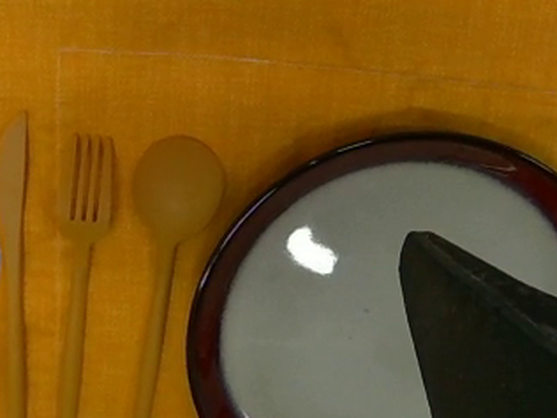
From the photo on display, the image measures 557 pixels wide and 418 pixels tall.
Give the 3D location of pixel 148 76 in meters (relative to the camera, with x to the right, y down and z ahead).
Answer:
(-0.056, -0.057, 0.293)

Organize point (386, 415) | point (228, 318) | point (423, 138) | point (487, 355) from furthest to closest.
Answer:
point (386, 415) > point (228, 318) > point (423, 138) > point (487, 355)

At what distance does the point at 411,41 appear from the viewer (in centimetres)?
29.6

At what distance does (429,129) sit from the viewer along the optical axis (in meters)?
0.309

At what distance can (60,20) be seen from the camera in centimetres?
28.1

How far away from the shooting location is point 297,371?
1.101 ft

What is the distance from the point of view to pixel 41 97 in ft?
0.956

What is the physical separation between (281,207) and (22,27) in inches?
5.35

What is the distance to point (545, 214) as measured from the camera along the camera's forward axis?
322 mm

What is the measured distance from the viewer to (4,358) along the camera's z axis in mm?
328

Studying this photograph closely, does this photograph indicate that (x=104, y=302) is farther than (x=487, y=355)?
Yes

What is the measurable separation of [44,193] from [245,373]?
127mm

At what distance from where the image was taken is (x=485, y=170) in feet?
1.017

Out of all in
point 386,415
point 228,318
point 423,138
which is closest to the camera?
point 423,138

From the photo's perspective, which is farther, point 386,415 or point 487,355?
point 386,415

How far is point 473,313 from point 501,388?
1.4 centimetres

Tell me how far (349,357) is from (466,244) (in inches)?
3.00

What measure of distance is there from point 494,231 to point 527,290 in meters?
0.220

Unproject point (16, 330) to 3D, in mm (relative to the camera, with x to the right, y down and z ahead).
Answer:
(-124, 58, 322)

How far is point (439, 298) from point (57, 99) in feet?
0.705

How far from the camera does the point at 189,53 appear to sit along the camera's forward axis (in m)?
0.291

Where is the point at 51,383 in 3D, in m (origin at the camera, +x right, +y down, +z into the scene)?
(-0.111, 0.086, 0.336)

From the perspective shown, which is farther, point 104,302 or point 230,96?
point 104,302
